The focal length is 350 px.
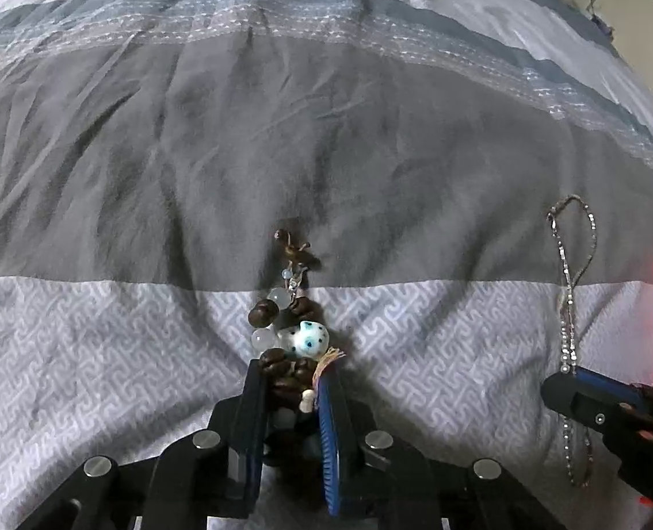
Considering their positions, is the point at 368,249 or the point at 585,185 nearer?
the point at 368,249

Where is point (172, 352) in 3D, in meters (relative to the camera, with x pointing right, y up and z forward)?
(-0.050, -0.028, 0.105)

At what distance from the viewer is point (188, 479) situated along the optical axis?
59 mm

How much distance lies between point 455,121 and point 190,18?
180mm

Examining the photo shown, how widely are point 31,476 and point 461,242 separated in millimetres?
197

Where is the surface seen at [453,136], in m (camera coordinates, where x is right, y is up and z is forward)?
(0.071, 0.071, 0.179)

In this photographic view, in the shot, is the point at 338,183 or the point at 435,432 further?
the point at 338,183

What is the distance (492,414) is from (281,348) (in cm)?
8.9

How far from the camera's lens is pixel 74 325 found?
3.94 inches

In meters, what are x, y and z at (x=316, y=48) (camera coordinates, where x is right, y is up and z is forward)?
(-0.003, 0.129, 0.183)

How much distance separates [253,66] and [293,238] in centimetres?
10.5

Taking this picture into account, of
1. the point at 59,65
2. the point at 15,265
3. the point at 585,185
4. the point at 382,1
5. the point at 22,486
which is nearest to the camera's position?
the point at 22,486

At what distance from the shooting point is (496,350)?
0.133 meters

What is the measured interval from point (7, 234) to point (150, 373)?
0.093 metres

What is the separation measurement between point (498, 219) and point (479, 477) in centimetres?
13.1

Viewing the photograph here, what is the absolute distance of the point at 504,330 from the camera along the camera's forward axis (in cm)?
13.8

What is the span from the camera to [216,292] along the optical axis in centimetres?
11.7

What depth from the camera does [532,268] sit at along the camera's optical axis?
15.7 cm

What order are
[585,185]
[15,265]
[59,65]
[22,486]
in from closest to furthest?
[22,486], [15,265], [59,65], [585,185]

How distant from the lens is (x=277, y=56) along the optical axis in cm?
17.2

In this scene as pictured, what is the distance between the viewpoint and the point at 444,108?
0.188 metres

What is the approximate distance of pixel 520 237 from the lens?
0.162 metres

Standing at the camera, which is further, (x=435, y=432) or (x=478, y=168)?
(x=478, y=168)
